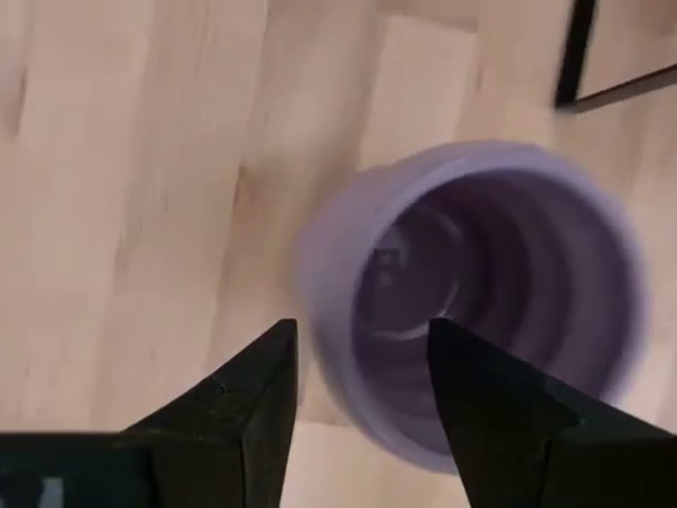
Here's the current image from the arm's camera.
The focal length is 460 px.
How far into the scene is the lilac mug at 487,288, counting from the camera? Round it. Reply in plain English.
Estimated at 18 cm.
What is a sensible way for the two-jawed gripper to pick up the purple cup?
Pinch its wall gently, with one jaw inside the rim and the other outside.
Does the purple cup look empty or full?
The cup looks empty.
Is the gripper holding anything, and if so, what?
Nothing yet; its jaws are apart.
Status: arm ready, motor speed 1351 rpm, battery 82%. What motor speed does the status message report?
1351 rpm
